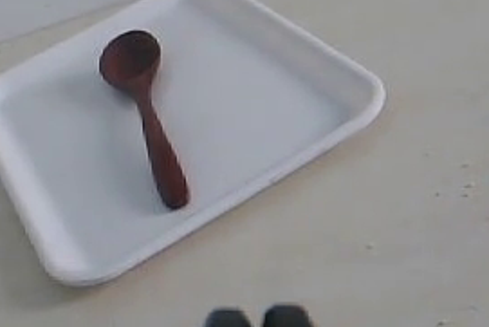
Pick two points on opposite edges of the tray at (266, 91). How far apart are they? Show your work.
True size ≈ 20.0 cm
Edge pixels: (11, 201), (312, 36)
Apparent size = √((312 - 11)² + (201 - 36)²) = 343 px
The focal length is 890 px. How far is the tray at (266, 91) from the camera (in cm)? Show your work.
Distance = focal length × true size / apparent size = 890 × 20.0 / 343 = 51.9 cm
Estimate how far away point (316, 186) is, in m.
0.439
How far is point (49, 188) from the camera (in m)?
0.506
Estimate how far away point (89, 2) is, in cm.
68.7
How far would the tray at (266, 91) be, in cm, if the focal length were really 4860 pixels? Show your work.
Distance = focal length × true size / apparent size = 4860 × 20.0 / 343 = 283.4 cm
